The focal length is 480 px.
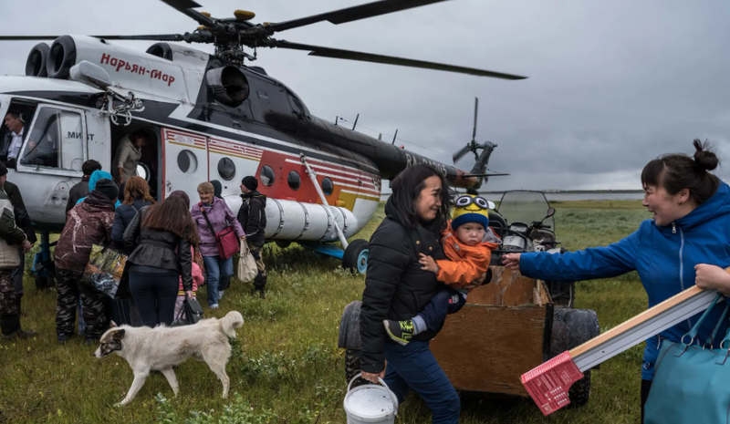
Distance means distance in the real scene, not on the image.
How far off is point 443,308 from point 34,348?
4.55m

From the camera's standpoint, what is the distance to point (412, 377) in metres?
2.58

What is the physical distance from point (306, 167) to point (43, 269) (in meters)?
4.61

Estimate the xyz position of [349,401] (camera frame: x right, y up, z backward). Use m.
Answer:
(-0.08, -0.97, -2.43)

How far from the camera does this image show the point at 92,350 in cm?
477

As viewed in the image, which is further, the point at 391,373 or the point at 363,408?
the point at 391,373

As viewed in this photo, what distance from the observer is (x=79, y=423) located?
3.41m

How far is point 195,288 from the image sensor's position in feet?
15.1

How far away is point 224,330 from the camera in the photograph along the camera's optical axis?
389 centimetres

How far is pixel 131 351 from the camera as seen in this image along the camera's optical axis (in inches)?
146

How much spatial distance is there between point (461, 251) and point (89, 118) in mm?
5667

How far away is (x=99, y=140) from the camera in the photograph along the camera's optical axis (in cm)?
626

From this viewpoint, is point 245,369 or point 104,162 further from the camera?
point 104,162

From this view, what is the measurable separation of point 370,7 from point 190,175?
3.64 m

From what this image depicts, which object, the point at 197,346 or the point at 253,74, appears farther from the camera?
the point at 253,74

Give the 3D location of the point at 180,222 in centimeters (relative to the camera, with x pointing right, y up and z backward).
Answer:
(-166, -9, -429)

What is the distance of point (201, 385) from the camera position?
13.4 ft

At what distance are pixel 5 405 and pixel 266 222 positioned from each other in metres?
4.35

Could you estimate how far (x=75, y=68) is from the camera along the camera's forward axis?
6074 mm

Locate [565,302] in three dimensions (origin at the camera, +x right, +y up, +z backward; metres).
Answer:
(2.37, -1.07, -5.63)

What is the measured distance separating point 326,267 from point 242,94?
3.82 metres

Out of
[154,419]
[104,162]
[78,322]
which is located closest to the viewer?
[154,419]

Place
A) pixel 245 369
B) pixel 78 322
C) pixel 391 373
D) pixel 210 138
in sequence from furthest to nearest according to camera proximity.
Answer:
pixel 210 138 → pixel 78 322 → pixel 245 369 → pixel 391 373
